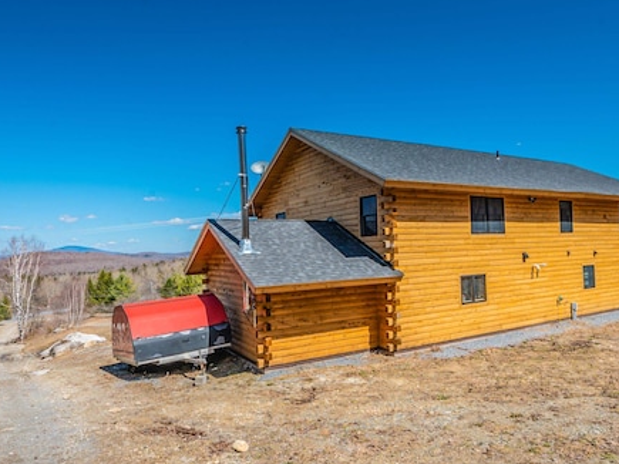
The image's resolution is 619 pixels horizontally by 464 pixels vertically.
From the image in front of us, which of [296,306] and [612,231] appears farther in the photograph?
[612,231]

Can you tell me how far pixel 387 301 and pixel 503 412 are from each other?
508cm

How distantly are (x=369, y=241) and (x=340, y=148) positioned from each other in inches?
131

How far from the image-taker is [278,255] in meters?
11.8

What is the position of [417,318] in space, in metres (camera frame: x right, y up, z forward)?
(3.22, -2.57, 12.58)

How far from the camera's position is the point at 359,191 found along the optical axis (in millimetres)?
13474

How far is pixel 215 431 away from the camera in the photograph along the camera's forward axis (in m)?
7.28

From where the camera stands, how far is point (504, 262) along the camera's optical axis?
14470 millimetres

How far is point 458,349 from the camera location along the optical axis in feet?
40.7

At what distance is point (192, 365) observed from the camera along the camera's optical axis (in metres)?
12.5

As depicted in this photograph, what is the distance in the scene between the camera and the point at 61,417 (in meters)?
8.72

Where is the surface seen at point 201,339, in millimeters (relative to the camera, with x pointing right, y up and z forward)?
(-2935, -2945, 11755)

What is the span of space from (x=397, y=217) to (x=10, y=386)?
1246cm

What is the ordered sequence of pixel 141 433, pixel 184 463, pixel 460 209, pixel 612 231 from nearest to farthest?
pixel 184 463 < pixel 141 433 < pixel 460 209 < pixel 612 231

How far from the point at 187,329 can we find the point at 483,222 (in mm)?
9866

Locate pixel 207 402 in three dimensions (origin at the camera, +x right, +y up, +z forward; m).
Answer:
(-2.16, -3.62, 9.09)

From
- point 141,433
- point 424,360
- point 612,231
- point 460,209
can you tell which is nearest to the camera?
point 141,433

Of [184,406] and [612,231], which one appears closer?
[184,406]

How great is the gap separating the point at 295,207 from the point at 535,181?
9.25 m

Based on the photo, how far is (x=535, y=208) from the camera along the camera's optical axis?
609 inches

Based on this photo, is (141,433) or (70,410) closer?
(141,433)

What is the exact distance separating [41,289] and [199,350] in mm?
49570

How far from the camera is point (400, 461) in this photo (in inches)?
224
